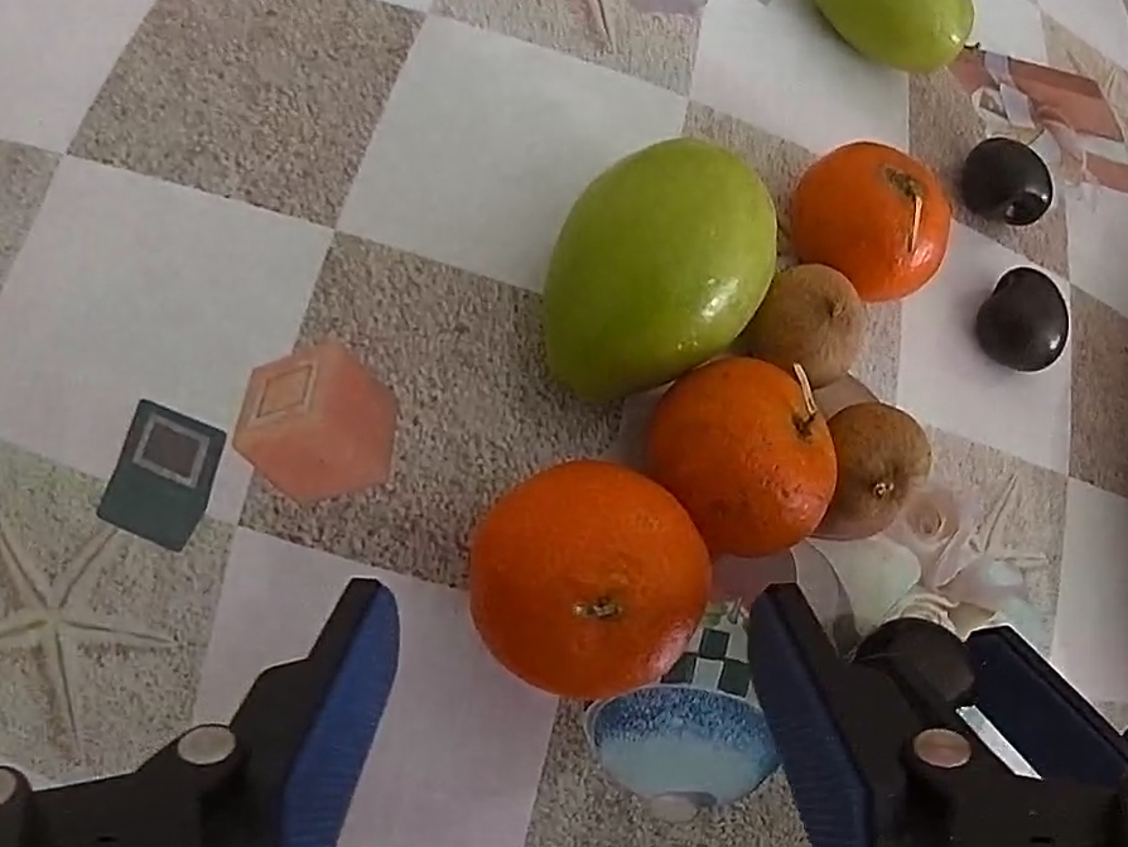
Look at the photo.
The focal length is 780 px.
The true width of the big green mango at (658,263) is 0.049 m.
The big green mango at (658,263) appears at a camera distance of 0.130 m.
